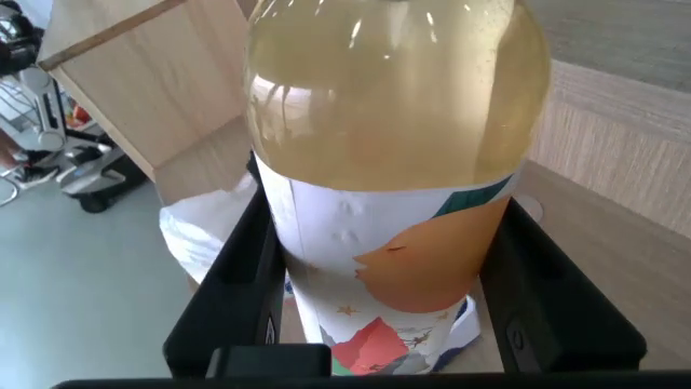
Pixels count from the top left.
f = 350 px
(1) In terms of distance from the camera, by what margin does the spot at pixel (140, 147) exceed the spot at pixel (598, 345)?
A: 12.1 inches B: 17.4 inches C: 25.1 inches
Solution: C: 25.1 inches
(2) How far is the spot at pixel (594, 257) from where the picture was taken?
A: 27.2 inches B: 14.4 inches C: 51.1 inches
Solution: B: 14.4 inches
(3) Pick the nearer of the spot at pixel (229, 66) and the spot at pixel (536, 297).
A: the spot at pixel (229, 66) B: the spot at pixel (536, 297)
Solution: B: the spot at pixel (536, 297)
